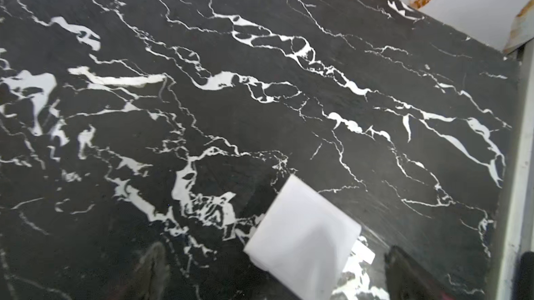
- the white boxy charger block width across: 5.0 cm
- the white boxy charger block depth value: 12.3 cm
